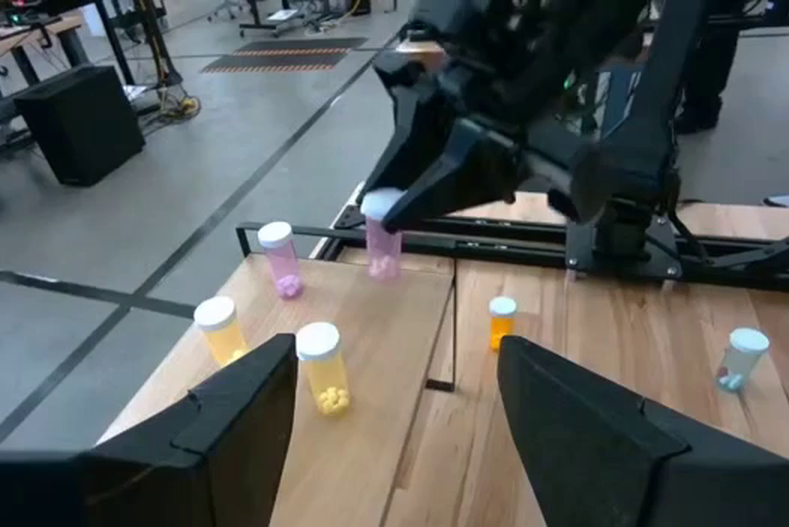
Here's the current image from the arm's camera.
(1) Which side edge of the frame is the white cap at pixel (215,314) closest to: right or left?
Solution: left
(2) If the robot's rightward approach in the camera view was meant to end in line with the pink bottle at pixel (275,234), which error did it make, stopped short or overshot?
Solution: overshot
